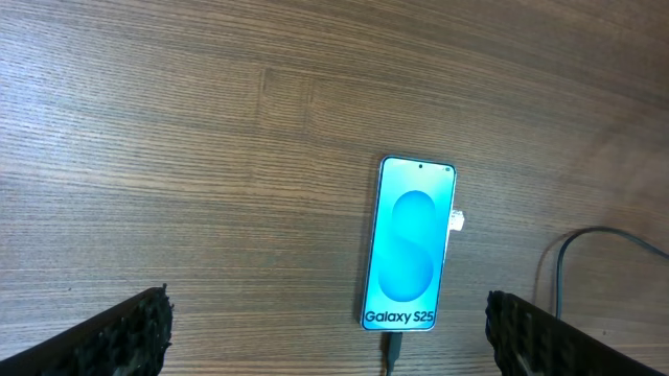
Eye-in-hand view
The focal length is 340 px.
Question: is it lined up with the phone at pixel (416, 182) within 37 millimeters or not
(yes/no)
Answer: No

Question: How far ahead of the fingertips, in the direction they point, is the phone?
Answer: 185 millimeters

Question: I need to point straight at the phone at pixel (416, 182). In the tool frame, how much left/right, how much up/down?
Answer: Right by 68 millimeters and down by 46 millimeters

